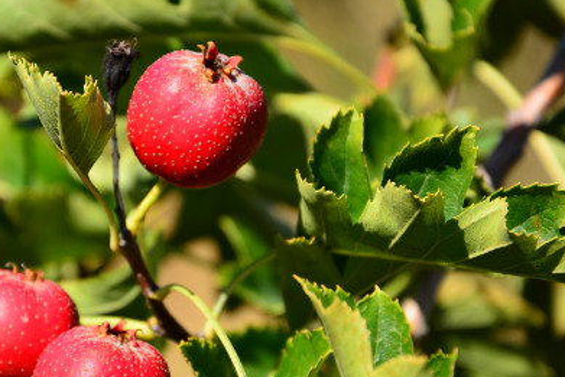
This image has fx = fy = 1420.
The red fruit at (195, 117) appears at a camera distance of 199 mm.
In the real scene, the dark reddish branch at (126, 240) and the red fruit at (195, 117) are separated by 24 mm, point to point.
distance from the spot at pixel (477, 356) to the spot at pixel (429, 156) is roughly 113 mm
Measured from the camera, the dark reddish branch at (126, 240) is 213 mm away.
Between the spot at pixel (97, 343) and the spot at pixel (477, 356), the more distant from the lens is the spot at pixel (477, 356).
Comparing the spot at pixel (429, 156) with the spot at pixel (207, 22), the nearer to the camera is the spot at pixel (429, 156).
